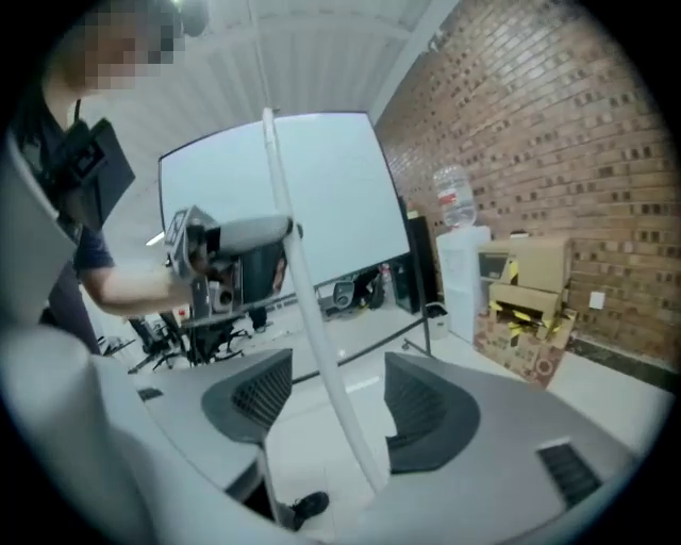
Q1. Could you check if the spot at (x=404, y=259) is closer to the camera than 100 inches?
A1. Yes.

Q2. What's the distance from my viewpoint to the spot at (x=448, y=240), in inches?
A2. Depth: 39.5 inches.

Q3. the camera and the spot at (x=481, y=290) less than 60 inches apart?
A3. Yes.

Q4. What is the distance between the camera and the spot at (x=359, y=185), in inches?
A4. 29.7 inches or so.

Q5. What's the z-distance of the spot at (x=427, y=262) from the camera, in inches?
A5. The depth is 65.9 inches.

